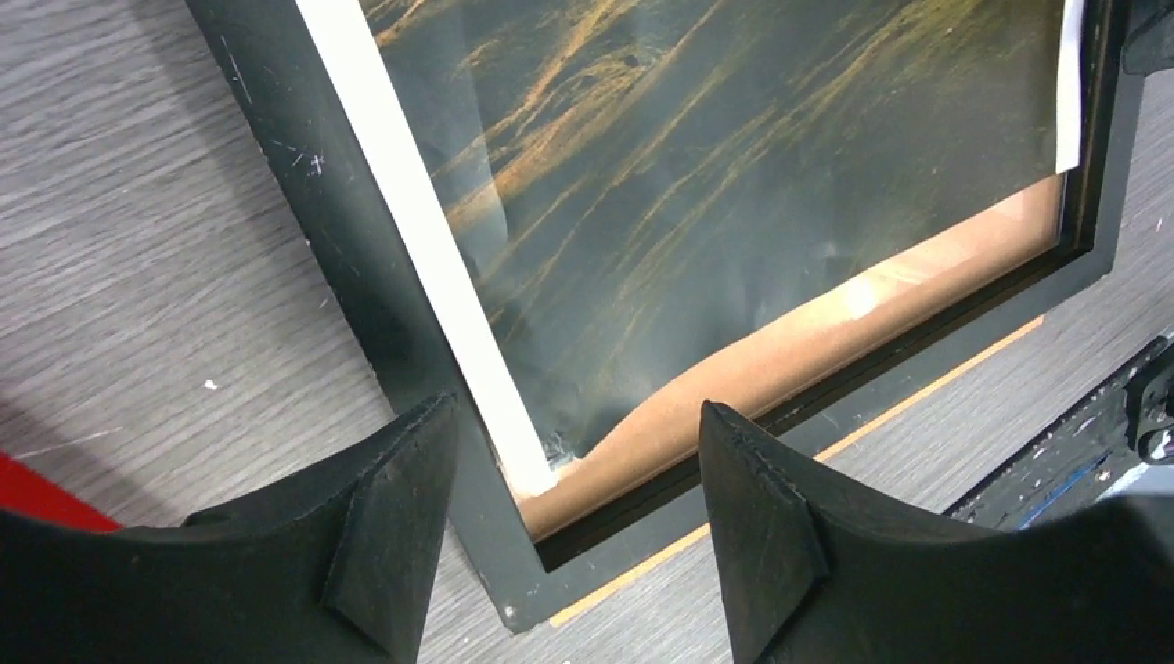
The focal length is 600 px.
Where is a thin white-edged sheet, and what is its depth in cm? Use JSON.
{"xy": [503, 429], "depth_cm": 18.0}
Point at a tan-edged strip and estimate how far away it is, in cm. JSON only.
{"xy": [972, 363], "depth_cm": 30.8}
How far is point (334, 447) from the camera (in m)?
0.182
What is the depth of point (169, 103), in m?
0.136
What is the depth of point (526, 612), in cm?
20.6
